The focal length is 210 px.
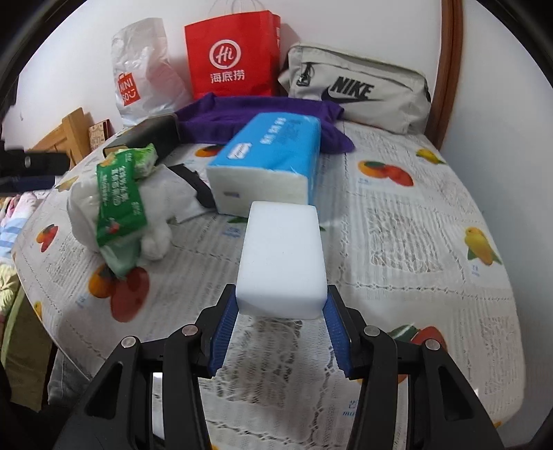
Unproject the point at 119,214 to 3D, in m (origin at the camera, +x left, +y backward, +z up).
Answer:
(0.148, -0.152, 0.019)

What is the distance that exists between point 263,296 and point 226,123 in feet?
0.937

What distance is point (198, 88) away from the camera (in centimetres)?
45.1

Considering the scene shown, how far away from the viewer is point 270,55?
377 millimetres

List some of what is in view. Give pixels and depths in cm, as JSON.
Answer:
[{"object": "round table", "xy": [397, 222], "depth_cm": 19.8}, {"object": "purple cloth", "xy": [230, 115], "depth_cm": 41.2}, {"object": "white plush toy", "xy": [156, 215], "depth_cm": 16.4}, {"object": "green tissue pack", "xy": [119, 204], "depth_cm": 15.6}, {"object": "blue tissue pack", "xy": [266, 156], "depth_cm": 16.7}, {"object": "white sponge block", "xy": [282, 256], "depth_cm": 11.8}]

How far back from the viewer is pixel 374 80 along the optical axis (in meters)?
0.339

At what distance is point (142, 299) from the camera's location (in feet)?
0.458

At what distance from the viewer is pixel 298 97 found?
419 mm

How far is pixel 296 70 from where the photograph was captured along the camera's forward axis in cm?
39.2

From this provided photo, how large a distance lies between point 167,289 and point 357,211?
7.50 inches

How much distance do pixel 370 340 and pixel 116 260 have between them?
0.191 m

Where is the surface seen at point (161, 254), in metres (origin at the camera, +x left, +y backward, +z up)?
(0.102, -0.161, -0.016)

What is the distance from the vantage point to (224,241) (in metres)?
0.180

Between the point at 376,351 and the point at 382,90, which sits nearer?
the point at 376,351

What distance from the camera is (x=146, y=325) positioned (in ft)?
0.410

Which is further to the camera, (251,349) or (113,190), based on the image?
(113,190)
